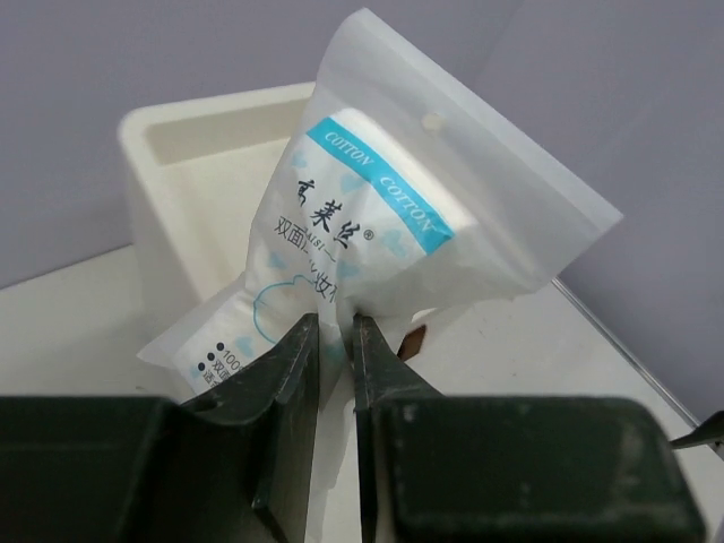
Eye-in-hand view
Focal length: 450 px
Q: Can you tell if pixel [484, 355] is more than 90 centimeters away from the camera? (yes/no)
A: no
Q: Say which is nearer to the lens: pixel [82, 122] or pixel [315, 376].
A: pixel [315, 376]
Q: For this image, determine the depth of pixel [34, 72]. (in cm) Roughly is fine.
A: ~33 centimeters
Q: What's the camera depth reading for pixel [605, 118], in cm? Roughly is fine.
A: ~63 centimeters
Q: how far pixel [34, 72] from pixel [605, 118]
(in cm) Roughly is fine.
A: ~68 centimeters
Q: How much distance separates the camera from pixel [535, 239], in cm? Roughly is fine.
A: ~11 centimeters
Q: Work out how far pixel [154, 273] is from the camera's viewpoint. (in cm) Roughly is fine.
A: ~31 centimeters
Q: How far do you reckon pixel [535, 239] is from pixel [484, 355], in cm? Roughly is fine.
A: ~52 centimeters
